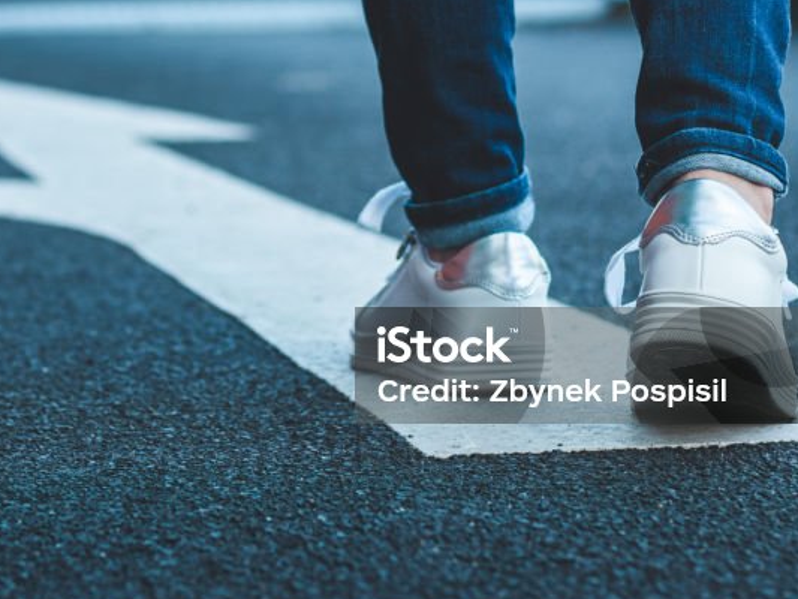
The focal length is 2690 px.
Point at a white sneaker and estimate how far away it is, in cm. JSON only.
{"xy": [711, 303], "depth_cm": 150.3}
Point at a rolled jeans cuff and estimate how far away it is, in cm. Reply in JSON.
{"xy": [710, 157], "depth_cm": 153.7}
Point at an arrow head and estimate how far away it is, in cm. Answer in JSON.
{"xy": [32, 114], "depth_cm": 308.2}
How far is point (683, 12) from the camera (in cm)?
155.4
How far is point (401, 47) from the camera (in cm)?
164.5
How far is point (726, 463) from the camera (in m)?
1.466
